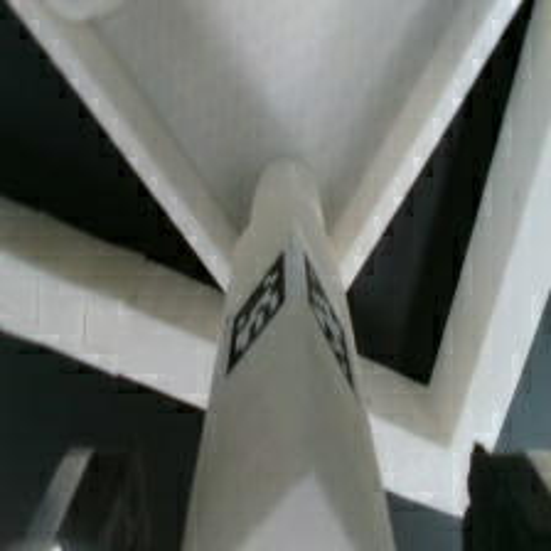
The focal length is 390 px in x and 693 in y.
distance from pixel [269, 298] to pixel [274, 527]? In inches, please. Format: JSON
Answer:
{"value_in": 1.9}
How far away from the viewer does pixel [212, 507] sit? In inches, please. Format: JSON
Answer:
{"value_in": 2.9}
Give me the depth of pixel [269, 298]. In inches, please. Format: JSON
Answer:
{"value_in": 4.1}
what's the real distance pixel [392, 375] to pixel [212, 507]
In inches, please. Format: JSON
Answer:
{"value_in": 5.8}
